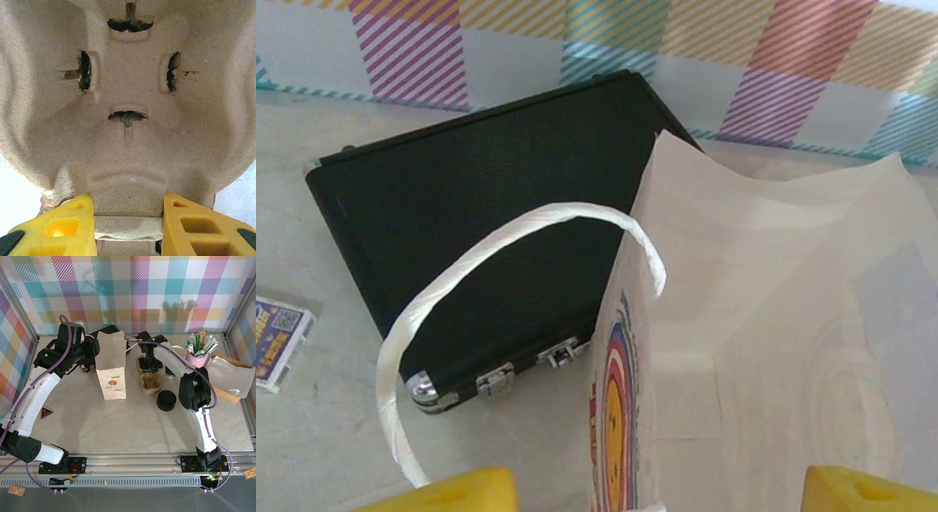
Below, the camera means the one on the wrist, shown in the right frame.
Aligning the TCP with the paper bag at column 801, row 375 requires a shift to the right.
